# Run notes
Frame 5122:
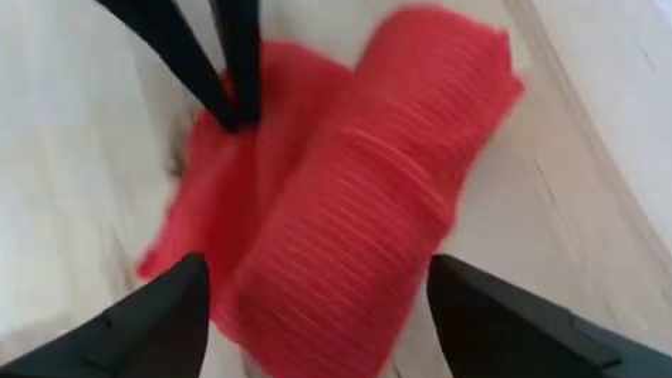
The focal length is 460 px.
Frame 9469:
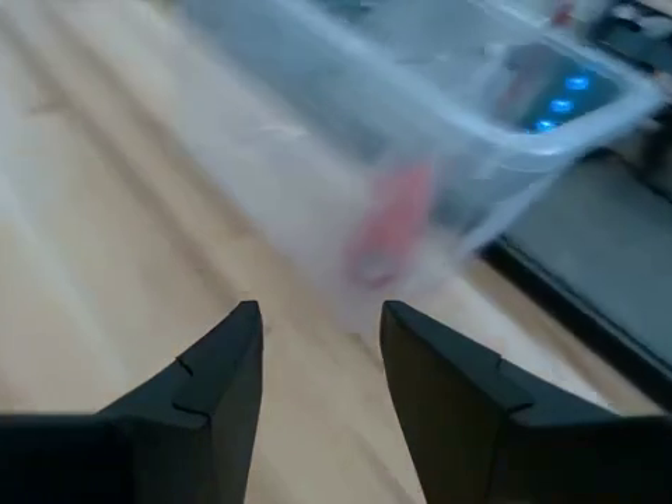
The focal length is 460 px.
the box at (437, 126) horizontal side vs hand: right
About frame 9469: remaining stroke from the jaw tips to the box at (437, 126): 8.2 cm
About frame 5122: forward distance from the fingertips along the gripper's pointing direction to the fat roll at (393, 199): 0.5 cm
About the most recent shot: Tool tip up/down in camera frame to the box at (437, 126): up
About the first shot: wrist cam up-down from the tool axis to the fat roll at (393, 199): up 1.7 cm
